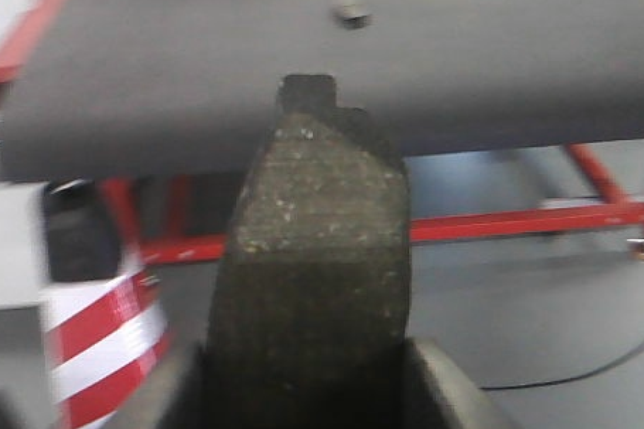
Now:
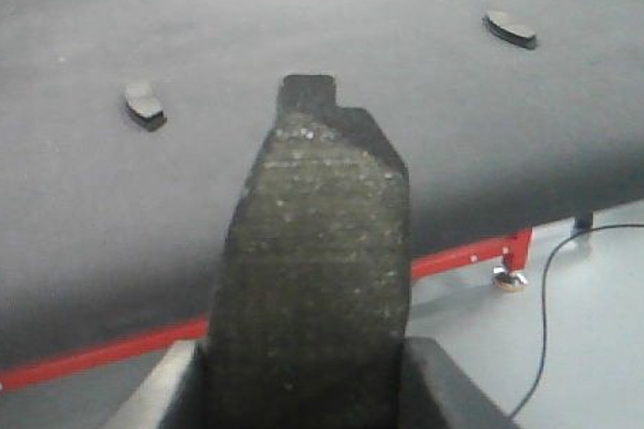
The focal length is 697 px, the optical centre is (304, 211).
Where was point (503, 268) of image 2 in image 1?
[643, 239]
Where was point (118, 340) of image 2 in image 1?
hidden
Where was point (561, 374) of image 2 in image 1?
out of view
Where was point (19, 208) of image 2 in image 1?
[260, 67]
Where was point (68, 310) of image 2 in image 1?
hidden
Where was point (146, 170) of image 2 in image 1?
[351, 54]
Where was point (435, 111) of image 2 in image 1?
[592, 36]
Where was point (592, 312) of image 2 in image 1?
out of view
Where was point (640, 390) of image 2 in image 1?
out of view
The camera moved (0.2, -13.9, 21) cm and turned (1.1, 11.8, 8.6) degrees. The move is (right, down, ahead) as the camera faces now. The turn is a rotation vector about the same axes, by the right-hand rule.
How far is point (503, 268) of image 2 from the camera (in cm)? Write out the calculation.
Match in image 1: (643, 239)
Lens distortion: small
Corrected for the turn = (643, 239) rotated by (-1.1, -11.8, -8.6) degrees = (481, 213)
Disparity in y = 213 - 268 = -55 px
Pixels from centre = 213 - 211 = 2 px
Depth = (focal length × move down - pixels from centre × move ahead) / disparity = (697 × (-13.9) - 2 × 21) / (-55) = (-9688.3 - 42) / (-55) = -9730.3 / (-55) = 176.9 cm
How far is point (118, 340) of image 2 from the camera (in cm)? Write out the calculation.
Match in image 1: hidden, so can't triangulate
Estimated depth ≈ 58.6 cm
